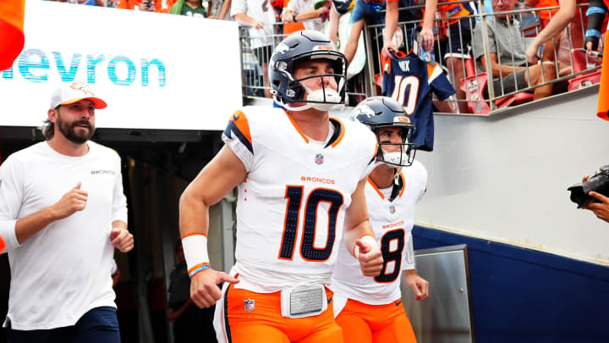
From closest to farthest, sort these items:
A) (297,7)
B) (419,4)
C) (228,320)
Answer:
(228,320) < (419,4) < (297,7)

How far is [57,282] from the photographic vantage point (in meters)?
3.83

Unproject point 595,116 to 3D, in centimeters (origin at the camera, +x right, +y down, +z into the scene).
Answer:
(226, -43, 496)

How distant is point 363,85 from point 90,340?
14.0ft

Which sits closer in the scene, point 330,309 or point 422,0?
point 330,309

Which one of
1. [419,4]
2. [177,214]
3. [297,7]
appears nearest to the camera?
[419,4]

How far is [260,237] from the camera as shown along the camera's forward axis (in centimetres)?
298

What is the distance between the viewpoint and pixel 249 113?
9.86ft

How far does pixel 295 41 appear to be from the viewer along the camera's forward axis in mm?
3221

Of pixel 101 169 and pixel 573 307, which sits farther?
pixel 573 307

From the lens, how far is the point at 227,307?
304cm

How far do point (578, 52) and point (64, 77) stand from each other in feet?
18.5

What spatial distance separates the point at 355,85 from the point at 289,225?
4.43 metres

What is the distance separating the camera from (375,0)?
6.41 meters

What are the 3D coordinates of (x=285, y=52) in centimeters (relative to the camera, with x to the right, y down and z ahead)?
(-10, -60, 321)

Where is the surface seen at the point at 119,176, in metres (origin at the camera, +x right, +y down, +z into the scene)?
(-1.26, 0.03, 4.38)

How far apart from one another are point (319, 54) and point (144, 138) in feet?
18.2

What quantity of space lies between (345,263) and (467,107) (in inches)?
107

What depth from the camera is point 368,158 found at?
3.25 m

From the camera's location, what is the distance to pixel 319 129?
3.17m

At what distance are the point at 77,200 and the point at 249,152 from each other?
1.32 m

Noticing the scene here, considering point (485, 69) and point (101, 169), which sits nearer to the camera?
point (101, 169)

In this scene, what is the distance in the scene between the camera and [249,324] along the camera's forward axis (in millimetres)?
2924
